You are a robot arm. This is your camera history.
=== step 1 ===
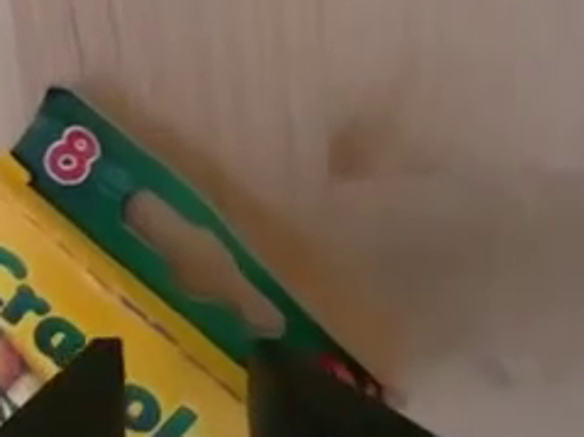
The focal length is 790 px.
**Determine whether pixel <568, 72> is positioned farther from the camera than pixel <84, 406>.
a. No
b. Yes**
b.

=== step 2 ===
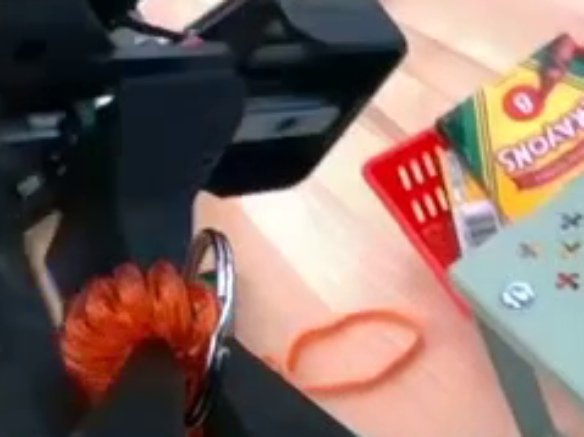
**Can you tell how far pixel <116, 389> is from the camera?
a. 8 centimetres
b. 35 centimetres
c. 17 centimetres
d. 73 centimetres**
a.

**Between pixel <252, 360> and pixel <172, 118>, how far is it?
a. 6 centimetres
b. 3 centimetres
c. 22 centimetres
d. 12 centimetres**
a.

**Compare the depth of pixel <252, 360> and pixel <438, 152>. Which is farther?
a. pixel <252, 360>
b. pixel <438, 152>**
b.

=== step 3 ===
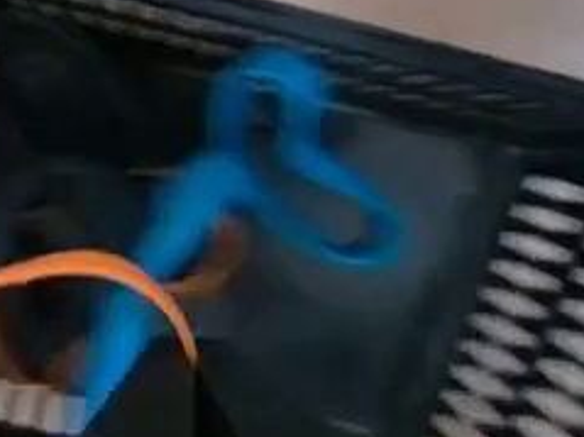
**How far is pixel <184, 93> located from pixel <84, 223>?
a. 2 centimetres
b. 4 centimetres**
b.

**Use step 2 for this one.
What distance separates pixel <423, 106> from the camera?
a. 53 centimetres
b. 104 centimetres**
a.

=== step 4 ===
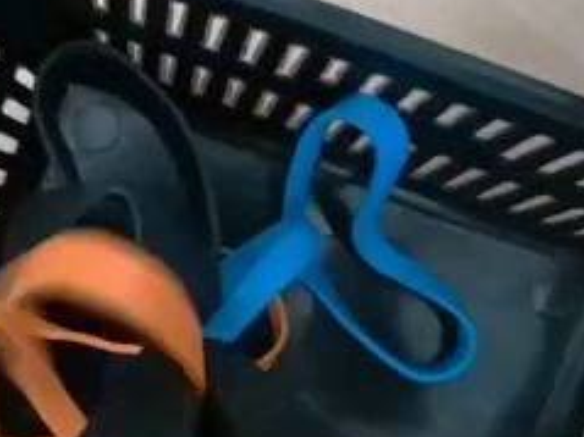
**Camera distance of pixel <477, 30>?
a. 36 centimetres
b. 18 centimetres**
b.

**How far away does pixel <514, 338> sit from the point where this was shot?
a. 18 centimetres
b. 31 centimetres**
a.

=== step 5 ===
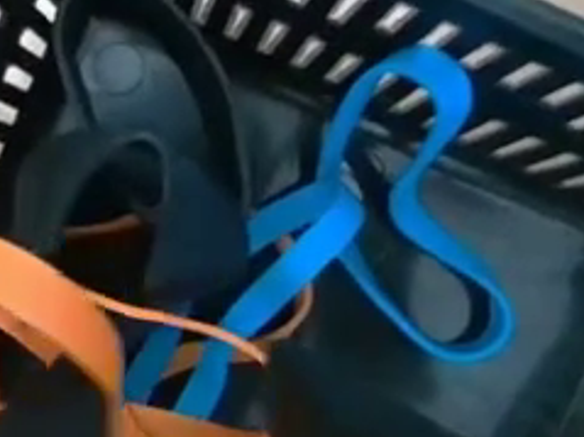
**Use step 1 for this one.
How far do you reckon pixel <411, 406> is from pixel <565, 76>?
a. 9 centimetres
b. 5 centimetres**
b.

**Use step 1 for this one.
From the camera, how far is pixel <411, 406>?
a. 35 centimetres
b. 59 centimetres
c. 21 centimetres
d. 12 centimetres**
d.

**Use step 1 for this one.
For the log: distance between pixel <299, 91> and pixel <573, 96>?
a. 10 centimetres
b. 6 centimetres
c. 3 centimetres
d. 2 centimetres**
c.

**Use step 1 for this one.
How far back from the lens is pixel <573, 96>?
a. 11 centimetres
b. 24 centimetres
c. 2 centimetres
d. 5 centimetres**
a.

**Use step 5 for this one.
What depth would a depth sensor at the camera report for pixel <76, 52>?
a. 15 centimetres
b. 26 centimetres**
a.

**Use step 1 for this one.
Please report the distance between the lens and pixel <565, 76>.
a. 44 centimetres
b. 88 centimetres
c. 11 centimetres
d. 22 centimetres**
c.

